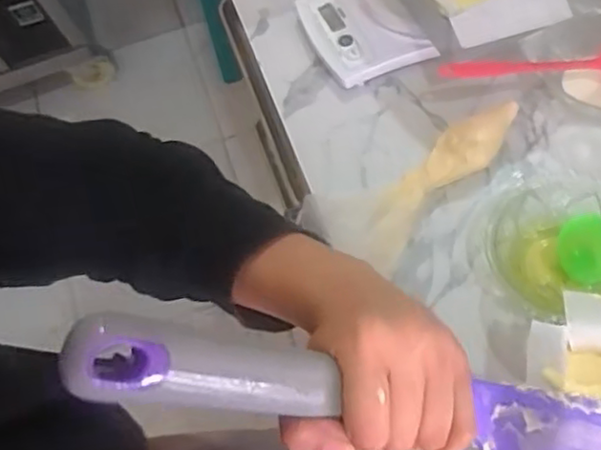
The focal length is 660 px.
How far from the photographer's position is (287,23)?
0.678m

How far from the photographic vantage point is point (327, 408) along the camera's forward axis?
277 millimetres

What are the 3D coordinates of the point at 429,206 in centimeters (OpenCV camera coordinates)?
(11.4, -1.6, 55.8)

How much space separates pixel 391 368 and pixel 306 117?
0.397 m

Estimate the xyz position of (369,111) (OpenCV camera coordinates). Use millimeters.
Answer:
(69, -109, 622)

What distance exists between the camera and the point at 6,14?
57.61 inches

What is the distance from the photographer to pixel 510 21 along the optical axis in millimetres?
515

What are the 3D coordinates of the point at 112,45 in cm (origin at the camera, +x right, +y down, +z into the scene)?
(-47.0, -47.5, 183.6)

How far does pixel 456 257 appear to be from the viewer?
53.9cm

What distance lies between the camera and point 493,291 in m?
0.522

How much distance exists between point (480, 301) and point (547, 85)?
218 millimetres

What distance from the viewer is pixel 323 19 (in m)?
0.659

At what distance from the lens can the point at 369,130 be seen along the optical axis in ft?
2.016

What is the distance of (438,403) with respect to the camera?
27.9 centimetres

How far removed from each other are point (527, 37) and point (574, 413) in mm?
375

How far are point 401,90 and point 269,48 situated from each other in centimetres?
14.7
